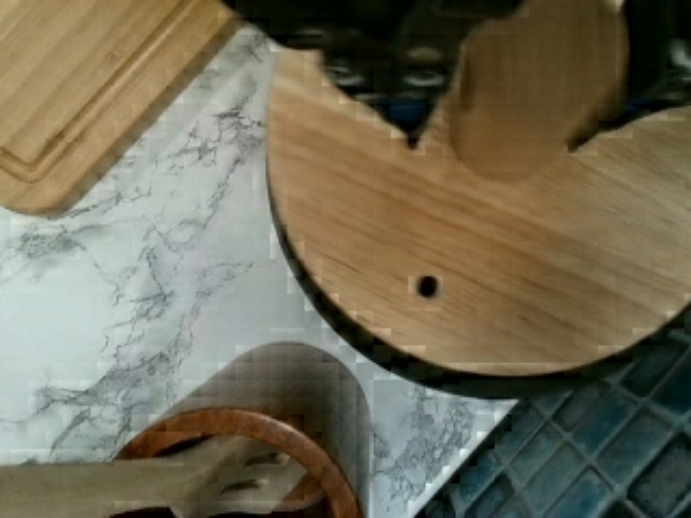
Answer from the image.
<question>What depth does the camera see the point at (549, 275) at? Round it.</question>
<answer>18 cm</answer>
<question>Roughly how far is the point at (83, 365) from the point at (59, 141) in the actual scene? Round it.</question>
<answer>12 cm</answer>
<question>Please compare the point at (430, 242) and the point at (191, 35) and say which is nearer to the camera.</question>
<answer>the point at (430, 242)</answer>
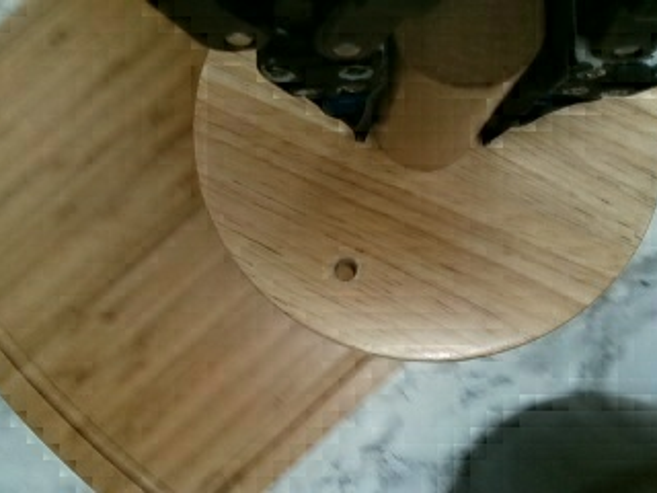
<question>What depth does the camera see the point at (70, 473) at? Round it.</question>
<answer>34 cm</answer>
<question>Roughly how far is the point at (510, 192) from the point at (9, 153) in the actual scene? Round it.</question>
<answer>28 cm</answer>
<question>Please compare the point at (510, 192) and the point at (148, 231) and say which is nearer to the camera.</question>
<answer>the point at (510, 192)</answer>
